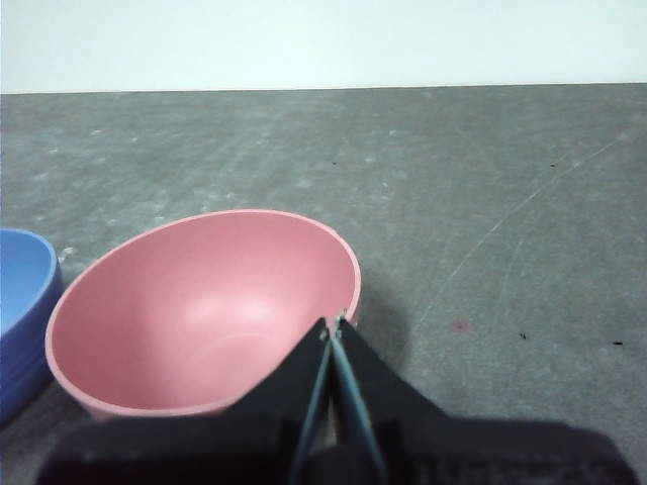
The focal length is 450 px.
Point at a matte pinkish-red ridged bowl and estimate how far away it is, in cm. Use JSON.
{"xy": [192, 310], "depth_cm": 29.0}
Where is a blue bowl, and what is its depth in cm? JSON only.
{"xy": [30, 272], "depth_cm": 29.1}
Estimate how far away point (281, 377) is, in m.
0.093
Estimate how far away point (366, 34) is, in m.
0.701
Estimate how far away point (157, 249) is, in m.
0.278
